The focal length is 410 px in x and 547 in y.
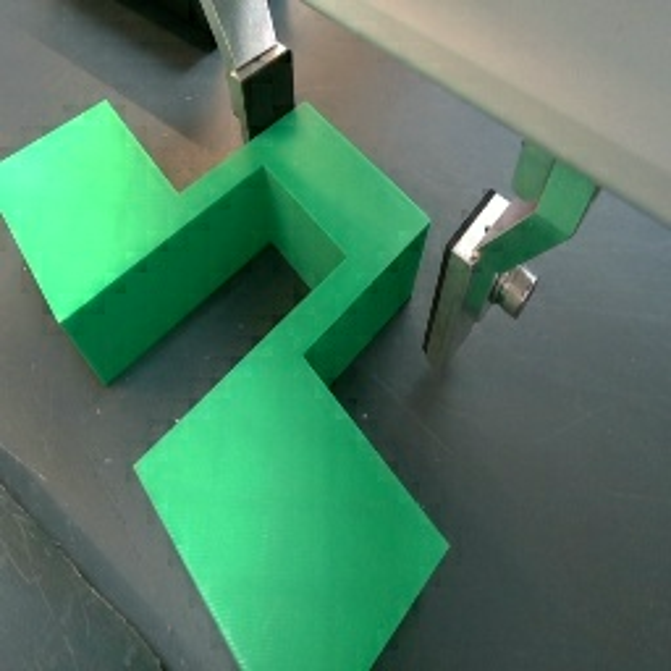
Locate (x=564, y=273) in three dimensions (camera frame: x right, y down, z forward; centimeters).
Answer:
(9.4, -1.8, 16.1)

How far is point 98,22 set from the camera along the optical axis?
0.737 feet

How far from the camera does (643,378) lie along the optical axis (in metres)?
0.143

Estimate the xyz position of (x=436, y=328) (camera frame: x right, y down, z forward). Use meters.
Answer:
(0.037, -0.002, 0.138)

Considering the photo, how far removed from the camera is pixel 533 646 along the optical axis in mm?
110

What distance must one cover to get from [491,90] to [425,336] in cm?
8.4

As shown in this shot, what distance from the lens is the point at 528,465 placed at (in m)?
0.130

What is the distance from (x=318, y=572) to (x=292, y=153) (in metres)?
0.112

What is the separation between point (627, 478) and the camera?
12.9 centimetres

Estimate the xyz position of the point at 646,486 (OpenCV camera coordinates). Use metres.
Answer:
(0.100, 0.036, 0.128)

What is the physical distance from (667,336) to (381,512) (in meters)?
0.126

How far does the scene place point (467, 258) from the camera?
10.9cm

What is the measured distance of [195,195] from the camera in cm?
14.6

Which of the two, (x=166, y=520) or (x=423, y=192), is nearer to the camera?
(x=166, y=520)

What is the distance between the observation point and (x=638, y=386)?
0.142 meters

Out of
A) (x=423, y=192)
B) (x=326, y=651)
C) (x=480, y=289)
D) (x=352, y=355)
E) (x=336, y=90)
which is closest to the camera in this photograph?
(x=326, y=651)

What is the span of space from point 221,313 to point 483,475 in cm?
9.9

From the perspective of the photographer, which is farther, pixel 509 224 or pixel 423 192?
pixel 423 192

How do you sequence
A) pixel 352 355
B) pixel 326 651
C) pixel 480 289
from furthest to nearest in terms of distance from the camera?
pixel 352 355, pixel 480 289, pixel 326 651

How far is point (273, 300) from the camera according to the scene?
15.3 centimetres

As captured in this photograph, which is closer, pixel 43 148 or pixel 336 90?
pixel 43 148

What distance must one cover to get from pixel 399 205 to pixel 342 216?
0.070 feet

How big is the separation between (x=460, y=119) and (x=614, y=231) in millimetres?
78
